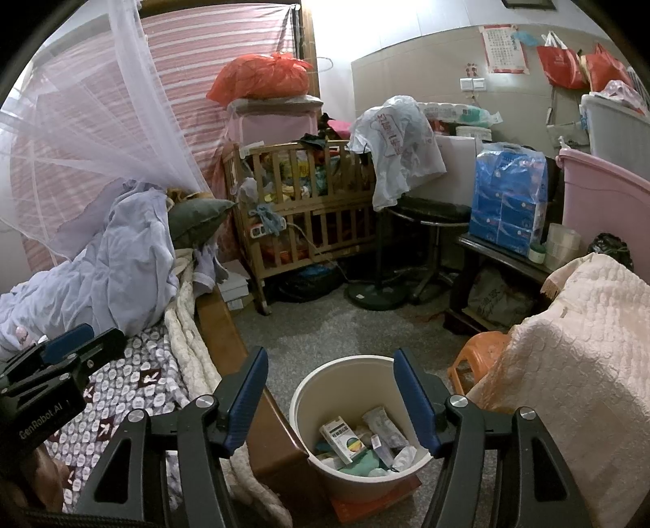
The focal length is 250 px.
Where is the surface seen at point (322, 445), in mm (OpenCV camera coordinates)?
(-10, 344, 472)

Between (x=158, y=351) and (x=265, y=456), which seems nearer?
(x=265, y=456)

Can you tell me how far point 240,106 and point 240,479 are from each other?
4.579ft

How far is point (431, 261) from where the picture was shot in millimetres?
1315

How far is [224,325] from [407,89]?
182.2cm

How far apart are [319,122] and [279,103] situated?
529mm

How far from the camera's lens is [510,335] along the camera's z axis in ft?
1.158

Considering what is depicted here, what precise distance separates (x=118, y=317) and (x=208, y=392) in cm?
30.5

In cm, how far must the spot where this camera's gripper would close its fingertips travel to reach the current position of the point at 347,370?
37.3

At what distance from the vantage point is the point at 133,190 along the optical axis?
460mm

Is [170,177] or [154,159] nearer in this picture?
[154,159]

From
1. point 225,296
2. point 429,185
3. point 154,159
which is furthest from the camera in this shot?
point 225,296

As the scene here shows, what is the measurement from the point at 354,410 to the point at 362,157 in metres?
1.182

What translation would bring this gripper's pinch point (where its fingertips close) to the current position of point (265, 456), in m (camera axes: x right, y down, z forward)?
(-0.072, 0.159, 0.109)

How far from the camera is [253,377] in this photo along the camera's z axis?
0.331 feet

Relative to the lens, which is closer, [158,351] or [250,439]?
[250,439]

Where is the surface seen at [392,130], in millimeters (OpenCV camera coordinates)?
(262, -629, 836)

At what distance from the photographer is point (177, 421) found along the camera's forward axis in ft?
0.217

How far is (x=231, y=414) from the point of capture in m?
0.075

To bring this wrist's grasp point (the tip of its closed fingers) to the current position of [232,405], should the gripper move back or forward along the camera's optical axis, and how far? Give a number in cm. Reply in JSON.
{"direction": "back", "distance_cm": 5.1}

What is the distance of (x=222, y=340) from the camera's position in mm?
432

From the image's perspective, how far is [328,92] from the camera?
1.590 m

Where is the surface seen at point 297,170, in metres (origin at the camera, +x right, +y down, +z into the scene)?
(-0.133, -0.539, 1.056)

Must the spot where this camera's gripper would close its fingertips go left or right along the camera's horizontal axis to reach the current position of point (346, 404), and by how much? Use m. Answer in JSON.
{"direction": "right", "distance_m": 0.042}

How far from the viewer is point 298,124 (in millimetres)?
1200

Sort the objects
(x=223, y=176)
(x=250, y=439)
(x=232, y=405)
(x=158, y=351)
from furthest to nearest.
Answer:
1. (x=223, y=176)
2. (x=158, y=351)
3. (x=250, y=439)
4. (x=232, y=405)

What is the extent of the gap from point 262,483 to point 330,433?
0.854 feet
